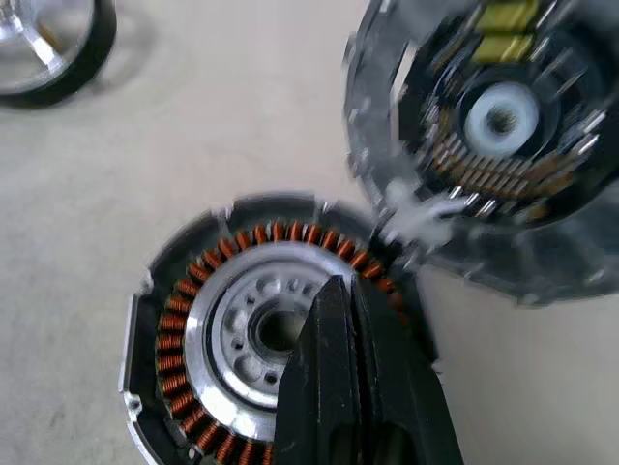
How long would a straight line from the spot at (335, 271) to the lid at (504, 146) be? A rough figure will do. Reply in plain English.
distance from the spot at (335, 271) to the lid at (504, 146) is roughly 0.06 m
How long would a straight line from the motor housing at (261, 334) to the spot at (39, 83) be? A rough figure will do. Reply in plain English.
distance from the motor housing at (261, 334) to the spot at (39, 83) is roughly 0.15 m
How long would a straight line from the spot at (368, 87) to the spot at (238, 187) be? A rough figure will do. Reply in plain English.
distance from the spot at (368, 87) to the spot at (238, 187) is roughly 0.07 m
